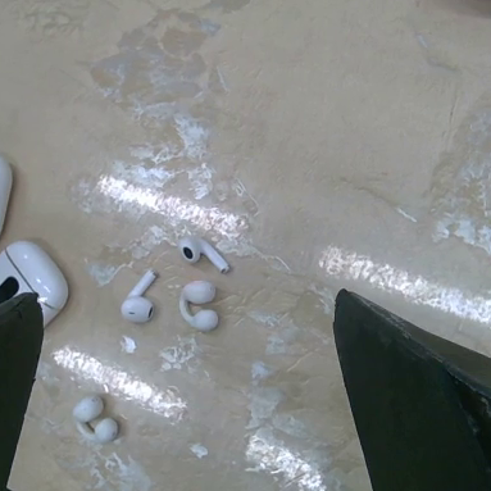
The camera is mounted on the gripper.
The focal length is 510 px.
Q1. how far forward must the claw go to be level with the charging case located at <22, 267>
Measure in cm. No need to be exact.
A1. Looks like 10 centimetres.

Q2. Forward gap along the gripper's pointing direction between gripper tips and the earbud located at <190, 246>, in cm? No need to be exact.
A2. 9 centimetres more.

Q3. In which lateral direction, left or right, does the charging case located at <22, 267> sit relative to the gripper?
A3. I'm going with left.

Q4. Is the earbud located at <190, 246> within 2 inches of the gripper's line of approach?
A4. no

